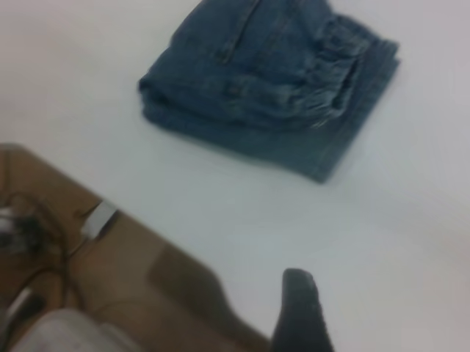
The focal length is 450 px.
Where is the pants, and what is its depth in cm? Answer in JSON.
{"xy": [272, 88], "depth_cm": 50.0}
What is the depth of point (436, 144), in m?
0.500
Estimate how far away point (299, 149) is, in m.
0.512
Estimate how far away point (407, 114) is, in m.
0.521
